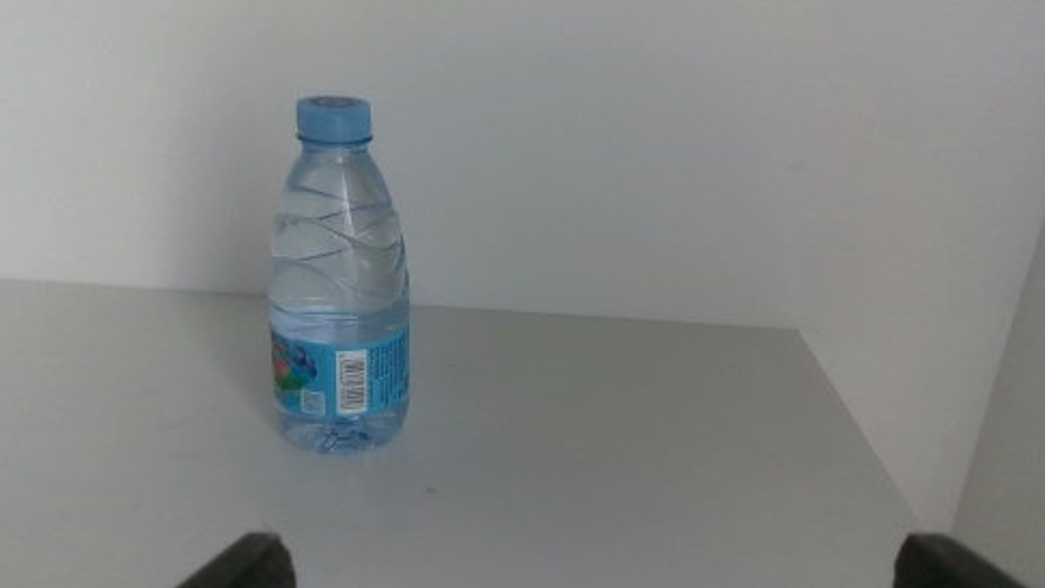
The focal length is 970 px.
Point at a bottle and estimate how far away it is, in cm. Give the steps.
Position in the image: (339, 274)
Endpoints: (339, 98), (339, 451)
Span in pixels = 451 - 98 = 353 px
Real span ~ 17.1 cm
Depth = focal length * real span / span in pixels = 970 * 17.1 / 353 = 47.0 cm
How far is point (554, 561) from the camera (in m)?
0.425
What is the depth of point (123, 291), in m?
0.642
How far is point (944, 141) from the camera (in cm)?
62.3
